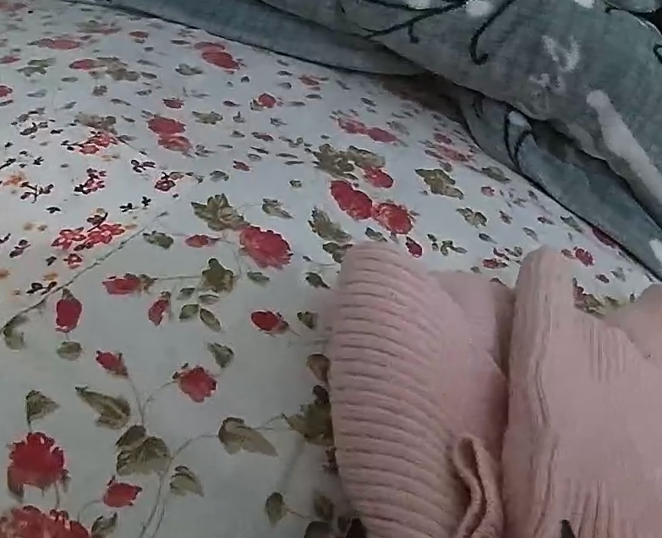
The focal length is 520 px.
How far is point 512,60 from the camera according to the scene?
0.926 feet

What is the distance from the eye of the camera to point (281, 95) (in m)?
0.288

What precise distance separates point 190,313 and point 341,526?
0.233 ft

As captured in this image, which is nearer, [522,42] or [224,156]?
[224,156]

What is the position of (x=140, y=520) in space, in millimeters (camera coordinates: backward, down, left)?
(-96, 49, 43)

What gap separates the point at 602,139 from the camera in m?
0.287

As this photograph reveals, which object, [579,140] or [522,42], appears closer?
[522,42]

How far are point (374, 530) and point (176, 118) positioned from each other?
20.1cm

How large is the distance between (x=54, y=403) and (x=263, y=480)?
2.14 inches

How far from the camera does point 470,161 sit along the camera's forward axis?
309mm

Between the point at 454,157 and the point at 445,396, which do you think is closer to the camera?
the point at 445,396

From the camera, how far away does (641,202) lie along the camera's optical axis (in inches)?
11.88

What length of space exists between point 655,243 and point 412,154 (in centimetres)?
17.3

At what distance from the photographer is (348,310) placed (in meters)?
0.126

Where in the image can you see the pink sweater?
(653, 458)

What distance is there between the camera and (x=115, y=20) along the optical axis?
30.6 centimetres

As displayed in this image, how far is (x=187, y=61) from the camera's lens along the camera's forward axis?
0.284 m

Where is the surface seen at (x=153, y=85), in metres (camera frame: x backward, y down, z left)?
(-0.250, -0.099, 0.095)
